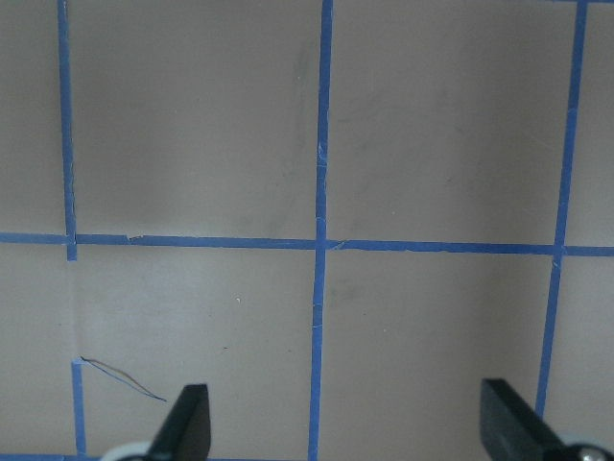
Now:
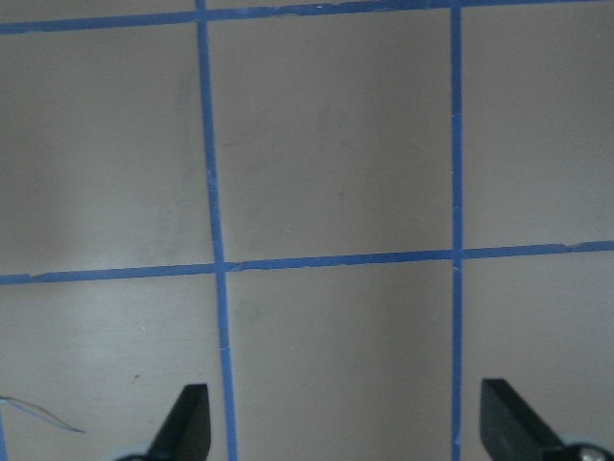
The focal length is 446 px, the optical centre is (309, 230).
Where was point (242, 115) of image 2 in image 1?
[359, 93]
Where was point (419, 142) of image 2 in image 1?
[533, 134]
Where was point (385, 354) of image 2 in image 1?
[475, 345]
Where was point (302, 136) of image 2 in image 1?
[417, 119]
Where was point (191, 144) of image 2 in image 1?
[305, 118]
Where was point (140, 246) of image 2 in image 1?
[243, 216]
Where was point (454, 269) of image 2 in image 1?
[553, 265]
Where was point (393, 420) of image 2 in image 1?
[476, 411]
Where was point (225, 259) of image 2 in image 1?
[327, 237]
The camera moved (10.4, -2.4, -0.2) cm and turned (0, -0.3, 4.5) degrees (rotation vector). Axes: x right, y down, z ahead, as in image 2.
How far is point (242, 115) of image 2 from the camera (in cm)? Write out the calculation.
Match in image 1: (359, 93)
Lens distortion: small
With the camera's turn undone = (359, 93) rotated by (0, 0.3, -4.5) degrees = (350, 89)
Parallax in x = 350 - 242 = 108 px
Pixels from centre = 350 - 309 = 41 px
Depth = (focal length * move right - pixels from centre * move ahead) / parallax = (446 * 10.4 - 41 * (-0.2)) / 108 = (4638.4 - (-8.2)) / 108 = 4646.6 / 108 = 43.0 cm
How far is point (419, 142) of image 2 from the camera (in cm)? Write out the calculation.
Match in image 1: (533, 134)
Lens distortion: small
With the camera's turn undone = (533, 134) rotated by (0, 0.3, -4.5) degrees = (528, 116)
Parallax in x = 528 - 419 = 109 px
Pixels from centre = 528 - 309 = 219 px
Depth = (focal length * move right - pixels from centre * move ahead) / parallax = (446 * 10.4 - 219 * (-0.2)) / 109 = (4638.4 - (-43.8)) / 109 = 4682.2 / 109 = 43.0 cm
